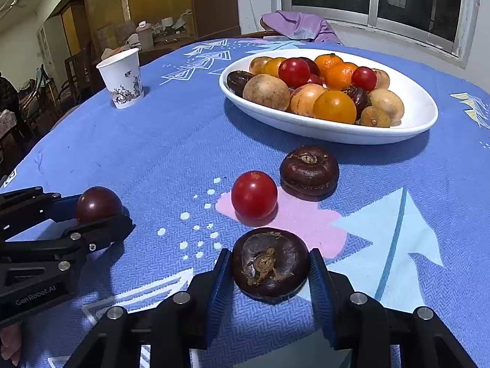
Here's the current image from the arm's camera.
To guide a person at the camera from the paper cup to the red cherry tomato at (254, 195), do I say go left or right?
right
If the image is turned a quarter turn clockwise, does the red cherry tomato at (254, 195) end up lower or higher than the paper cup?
lower
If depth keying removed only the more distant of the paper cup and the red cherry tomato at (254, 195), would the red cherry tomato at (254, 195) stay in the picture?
yes
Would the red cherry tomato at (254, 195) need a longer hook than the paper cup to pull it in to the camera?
no
